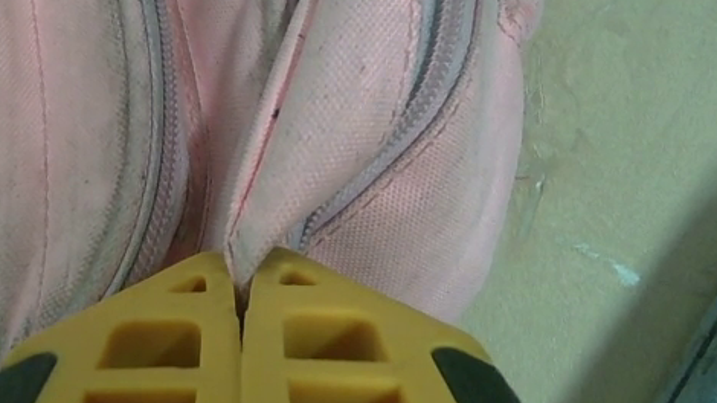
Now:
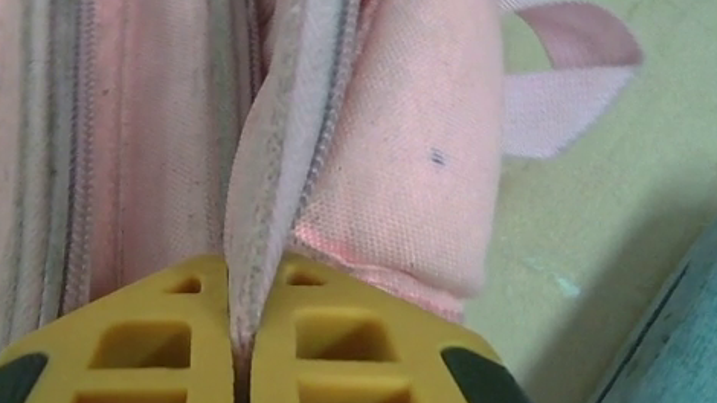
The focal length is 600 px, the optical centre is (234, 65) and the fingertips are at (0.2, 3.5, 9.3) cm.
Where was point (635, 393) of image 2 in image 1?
[715, 392]
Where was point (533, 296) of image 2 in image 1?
[589, 285]
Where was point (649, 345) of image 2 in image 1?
out of view
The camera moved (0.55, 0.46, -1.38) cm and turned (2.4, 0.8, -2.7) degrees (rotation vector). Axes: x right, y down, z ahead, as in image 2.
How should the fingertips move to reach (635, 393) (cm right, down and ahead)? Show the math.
Match in image 1: (715, 392)
Lens distortion: small
Corrected for the turn = (715, 392) rotated by (-2.4, -0.8, 2.7) degrees = (696, 444)
Disparity in x = 696 − 635 = 61 px
Pixels from centre = 696 − 234 = 462 px
Depth = (focal length × move right − pixels from centre × move ahead) ÷ disparity = (600 × 0.55 − 462 × (-1.38)) ÷ 61 = (330 − (-637.56)) ÷ 61 = 967.56 ÷ 61 = 15.9 cm
Right of the camera ≈ 10.8 cm
Down from the camera ≈ 8.8 cm
Offset = (right, down, depth) − fingertips = (10.8, 8.8, 15.9) − (0.2, 3.5, 9.3) = (10.6, 5.3, 6.6) cm
Between the fingers? no
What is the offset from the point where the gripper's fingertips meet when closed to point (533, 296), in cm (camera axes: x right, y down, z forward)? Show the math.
Match in image 1: (589, 285)
Lens distortion: small
Corrected for the turn = (589, 285) rotated by (-2.4, -0.8, 2.7) degrees = (572, 329)
Disparity in x = 572 − 533 = 39 px
Pixels from centre = 572 − 234 = 338 px
Depth = (focal length × move right − pixels from centre × move ahead) ÷ disparity = (600 × 0.55 − 338 × (-1.38)) ÷ 39 = (330 − (-466.44)) ÷ 39 = 796.44 ÷ 39 = 20.4 cm
Right of the camera = (x − centre x) × depth ÷ focal length = (533 − 234) × 20.4 ÷ 600 = 10.2 cm
Down from the camera = (y − centre y) × depth ÷ focal length = (296 − 65) × 20.4 ÷ 600 = 7.9 cm
Offset = (right, down, depth) − fingertips = (10.2, 7.9, 20.4) − (0.2, 3.5, 9.3) = (10.0, 4.4, 11.1) cm
Between the fingers? no
